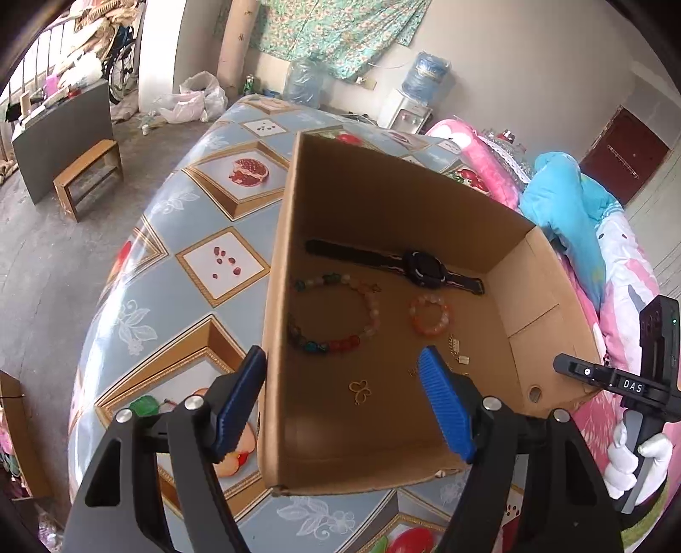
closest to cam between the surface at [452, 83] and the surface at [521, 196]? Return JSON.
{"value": "surface at [521, 196]"}
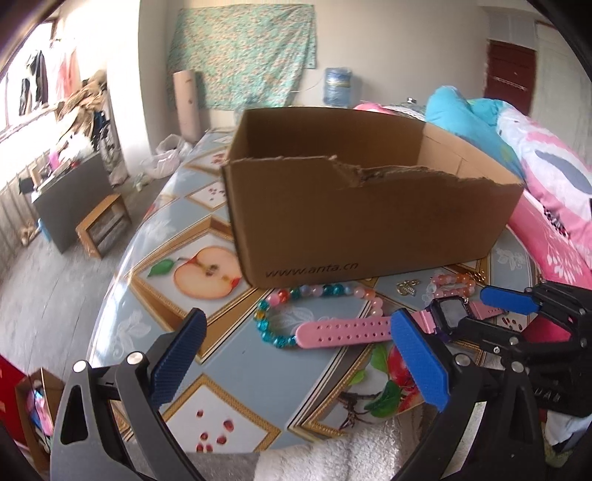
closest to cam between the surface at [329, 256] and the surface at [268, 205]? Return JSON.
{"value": "surface at [268, 205]"}
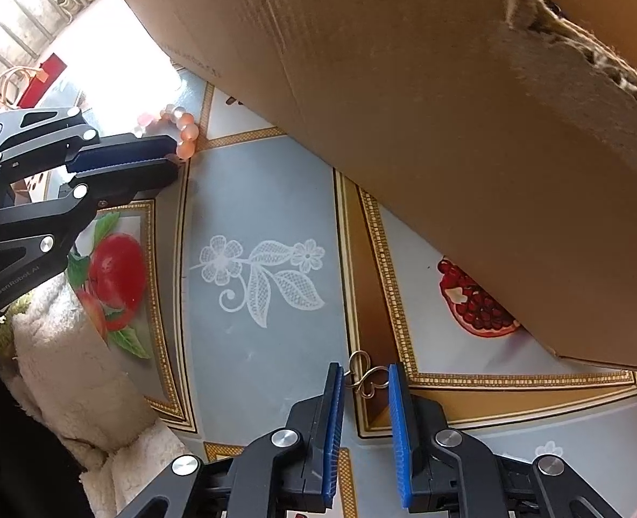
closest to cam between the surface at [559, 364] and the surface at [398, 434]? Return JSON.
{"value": "surface at [398, 434]"}
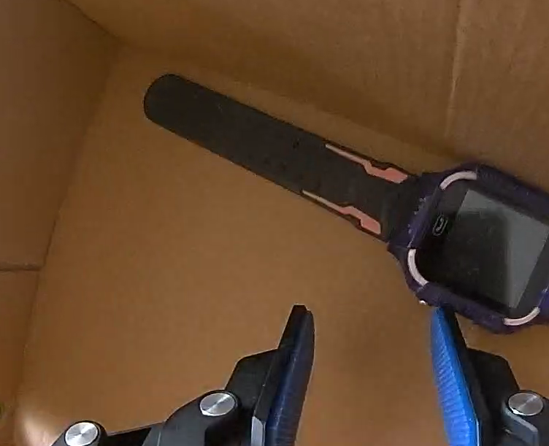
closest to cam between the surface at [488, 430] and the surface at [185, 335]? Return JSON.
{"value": "surface at [488, 430]"}
